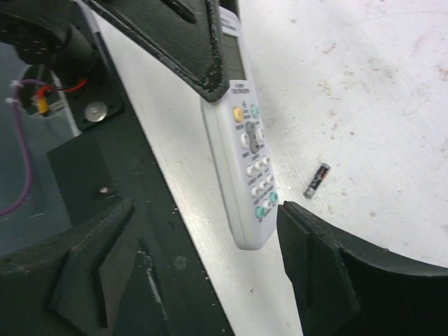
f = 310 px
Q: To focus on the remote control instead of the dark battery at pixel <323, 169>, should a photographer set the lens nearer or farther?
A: Nearer
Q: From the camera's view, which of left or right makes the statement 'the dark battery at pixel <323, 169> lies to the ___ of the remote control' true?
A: Right
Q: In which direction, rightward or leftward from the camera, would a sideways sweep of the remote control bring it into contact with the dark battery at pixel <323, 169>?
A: Rightward
